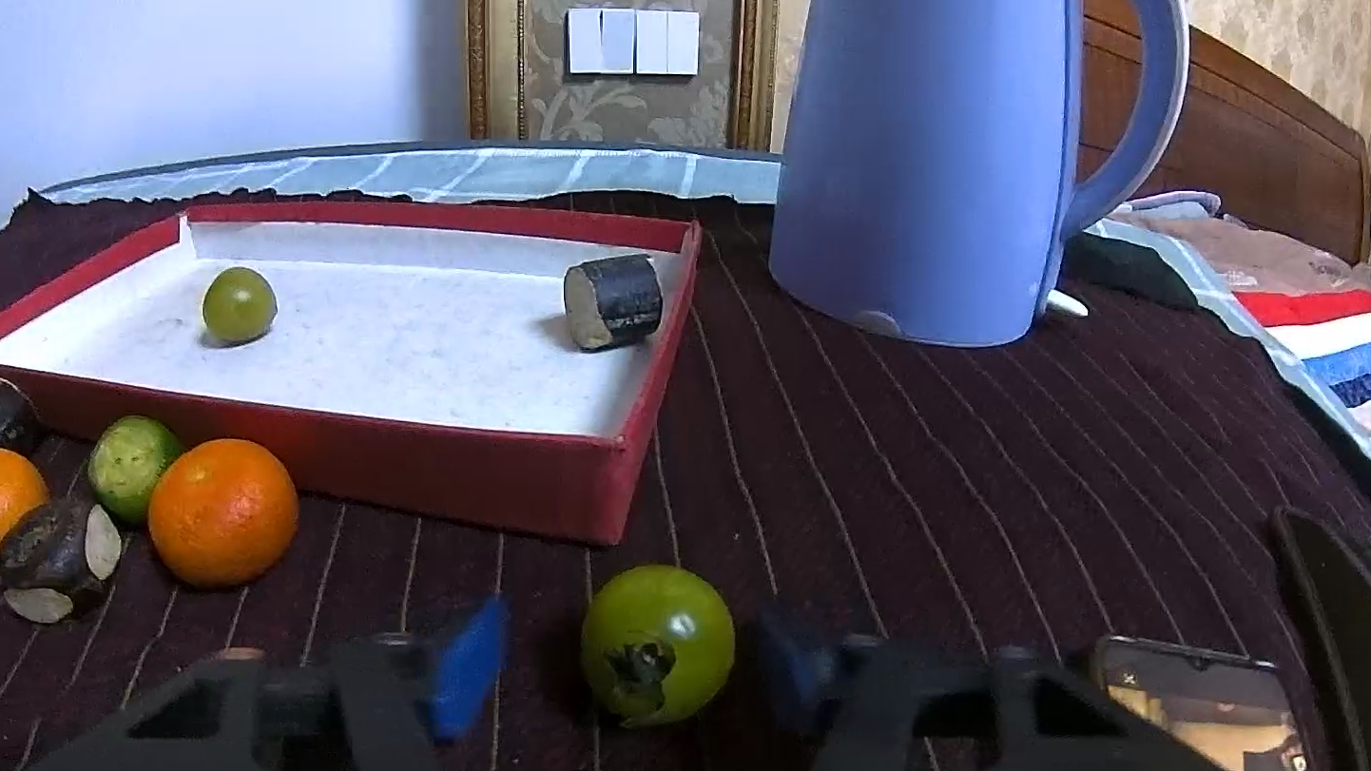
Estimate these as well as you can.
To get to the spot where the red tray located at column 415, row 375 is, the green fruit located at column 658, row 632 should go, by the camera's axes, 3 inches left, 2 inches up and 5 inches forward.
For the tall blue electric kettle located at column 933, row 199 to get to the red tray located at column 415, row 375, it must be dragged across the image to the left.
toward the green fruit located at column 658, row 632, the camera-relative depth direction for the tall blue electric kettle located at column 933, row 199: closer
The tall blue electric kettle located at column 933, row 199 is the target; the vertical direction the dark striped cloth located at column 1080, row 482 needs to travel in the image is up.
